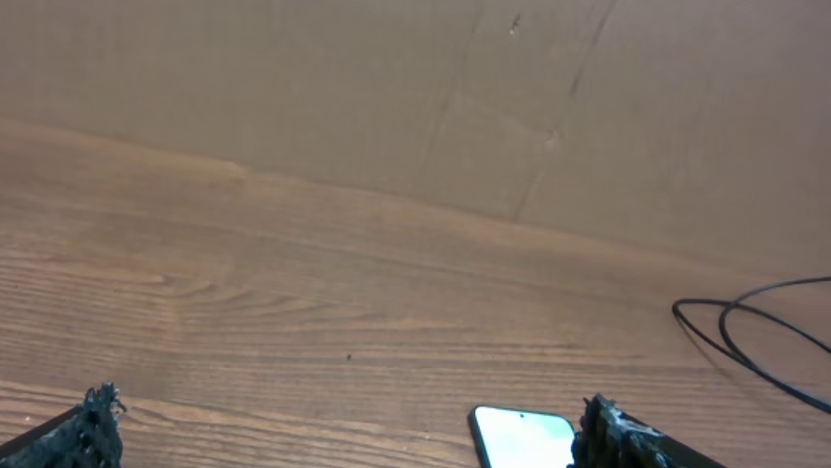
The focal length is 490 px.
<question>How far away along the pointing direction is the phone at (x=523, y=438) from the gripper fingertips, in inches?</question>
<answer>About 6.5 inches along the axis.</answer>
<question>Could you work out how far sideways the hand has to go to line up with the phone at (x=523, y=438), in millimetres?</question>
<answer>Roughly 113 millimetres to the right for the phone at (x=523, y=438).</answer>
